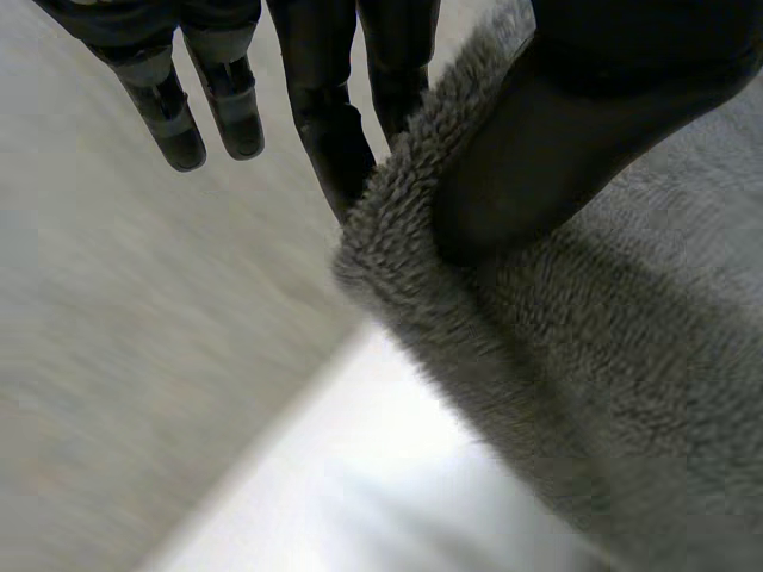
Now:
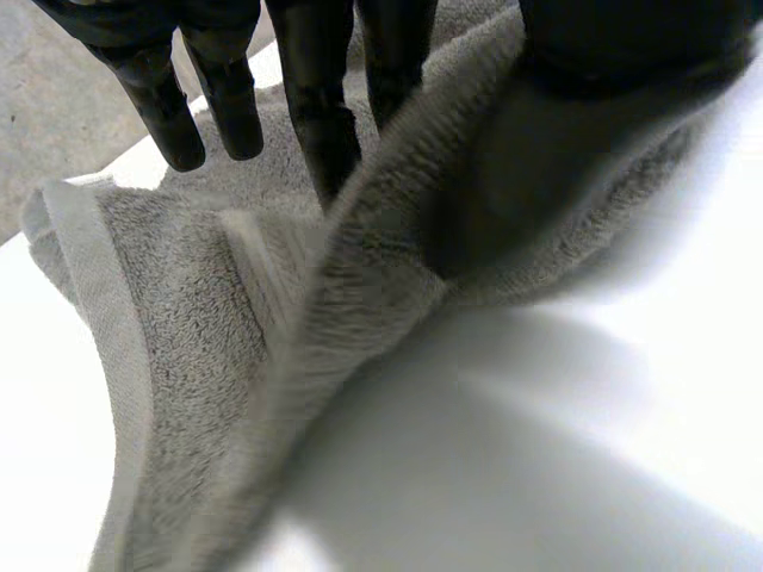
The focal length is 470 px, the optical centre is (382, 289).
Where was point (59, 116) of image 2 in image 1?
[216, 425]
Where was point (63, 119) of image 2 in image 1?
[220, 428]
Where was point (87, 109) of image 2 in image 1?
[242, 411]
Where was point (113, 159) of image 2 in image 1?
[266, 456]
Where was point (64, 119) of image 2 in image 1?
[221, 427]
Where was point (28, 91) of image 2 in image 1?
[190, 409]
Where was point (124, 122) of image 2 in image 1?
[275, 414]
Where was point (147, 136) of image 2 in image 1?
[297, 424]
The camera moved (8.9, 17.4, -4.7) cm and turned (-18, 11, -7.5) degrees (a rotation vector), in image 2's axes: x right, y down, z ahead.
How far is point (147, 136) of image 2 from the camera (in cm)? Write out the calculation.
In image 1: (297, 424)
Lens distortion: small
With the camera's turn undone = (297, 424) rotated by (18, -11, 7.5) degrees = (196, 258)
Disparity in y = 258 − 136 = 122 px
Pixels from centre = 258 − 289 = -31 px
Depth = (focal length × move down − pixels from centre × move ahead) ÷ disparity = (470 × 17.4 − (-31) × (-4.7)) ÷ 122 = (8178 − 145.7) ÷ 122 = 8032.3 ÷ 122 = 65.8 cm
